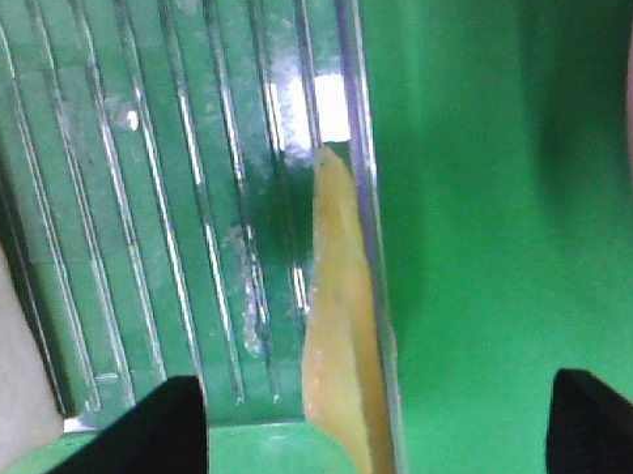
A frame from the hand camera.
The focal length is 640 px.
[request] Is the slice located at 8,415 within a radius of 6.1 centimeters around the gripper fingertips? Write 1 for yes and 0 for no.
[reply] 0
